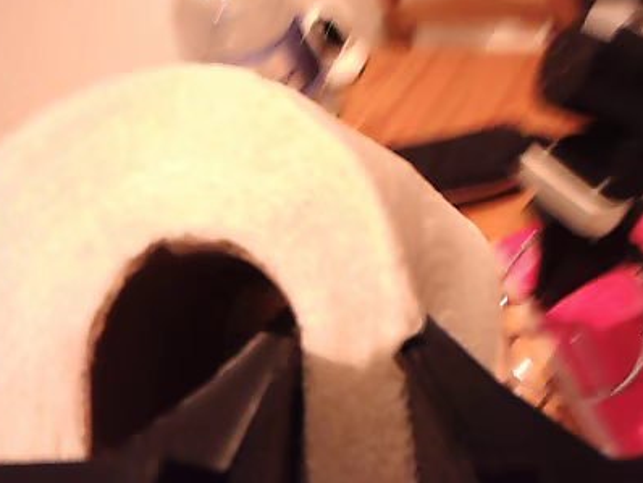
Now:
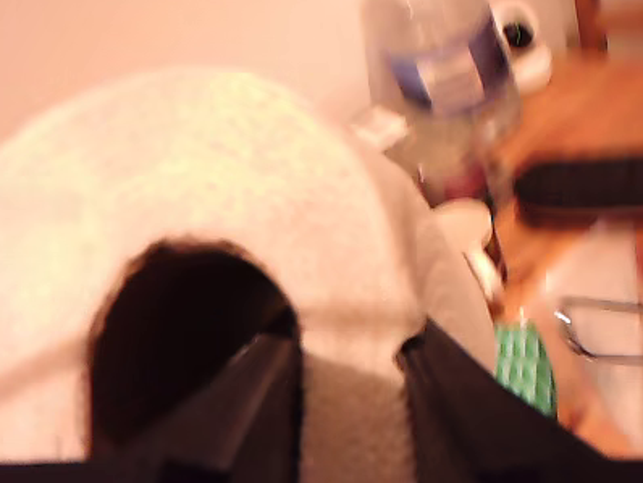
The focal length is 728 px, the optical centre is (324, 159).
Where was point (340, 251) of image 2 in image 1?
moved
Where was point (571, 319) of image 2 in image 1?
hidden
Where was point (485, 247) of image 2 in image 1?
hidden
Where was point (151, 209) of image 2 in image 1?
moved
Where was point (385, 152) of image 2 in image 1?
hidden
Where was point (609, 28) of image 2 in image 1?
[415, 17]
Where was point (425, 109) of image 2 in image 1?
hidden
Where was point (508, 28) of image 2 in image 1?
[319, 24]
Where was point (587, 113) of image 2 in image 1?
[399, 101]
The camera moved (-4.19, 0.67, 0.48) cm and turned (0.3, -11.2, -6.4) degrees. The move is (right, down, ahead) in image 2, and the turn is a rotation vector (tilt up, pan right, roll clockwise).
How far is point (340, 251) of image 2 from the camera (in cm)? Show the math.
Match in image 1: it moved, so can't triangulate
Depth by eye ≈ 10.8 cm
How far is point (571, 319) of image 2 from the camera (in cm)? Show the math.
Match in image 1: hidden, so can't triangulate
Depth by eye ≈ 72.4 cm
